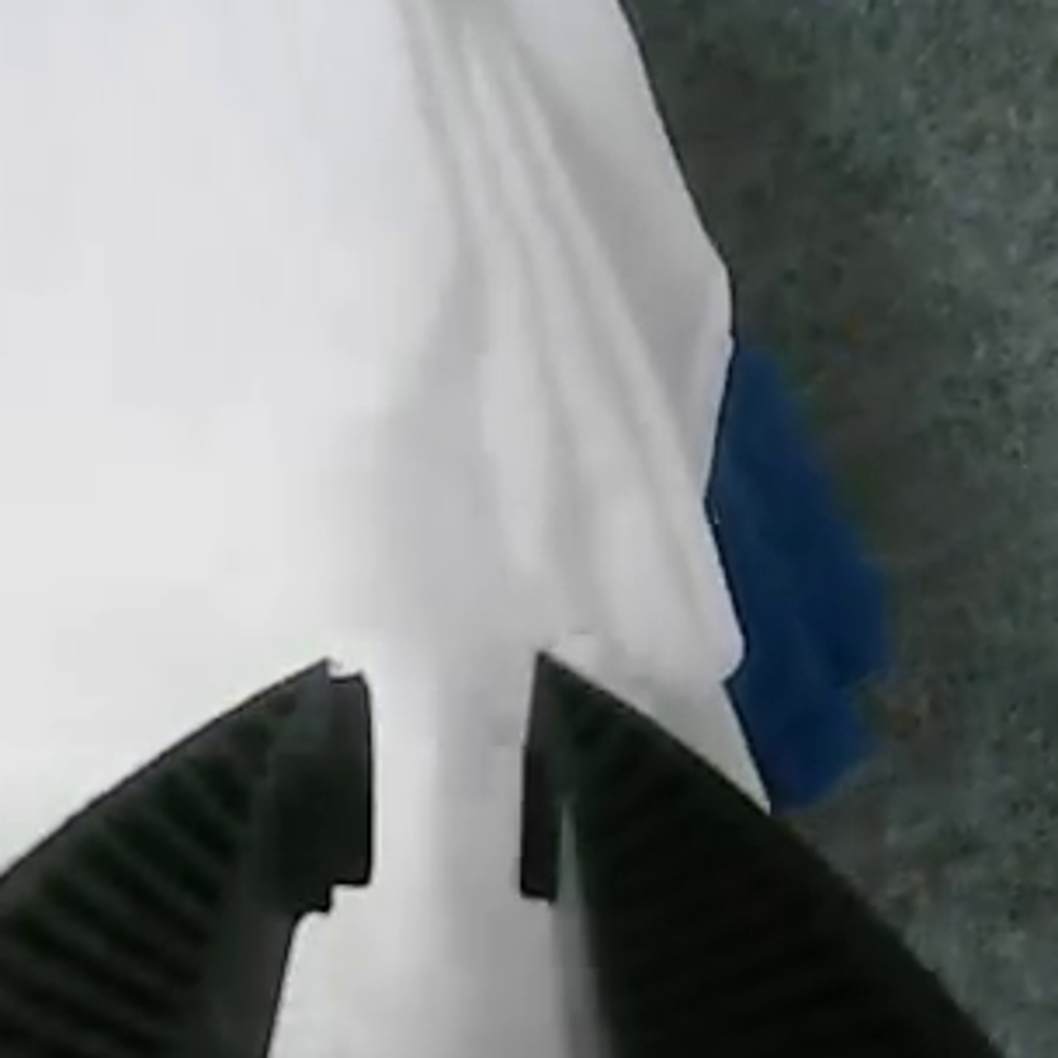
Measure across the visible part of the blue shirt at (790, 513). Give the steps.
True span ≈ 5.6 cm
Edge pixels: (772, 358), (823, 796)
Span in pixels = √((823 - 772)² + (796 - 358)²) = 441 px
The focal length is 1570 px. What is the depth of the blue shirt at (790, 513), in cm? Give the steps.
Distance = focal length · true span / span in pixels = 1570 · 5.6 / 441 = 19.9 cm
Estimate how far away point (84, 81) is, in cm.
16.9
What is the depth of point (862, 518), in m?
0.212
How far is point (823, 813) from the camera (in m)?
0.217
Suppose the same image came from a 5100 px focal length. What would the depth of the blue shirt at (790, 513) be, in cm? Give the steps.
Distance = focal length · true span / span in pixels = 5100 · 5.6 / 441 = 64.8 cm
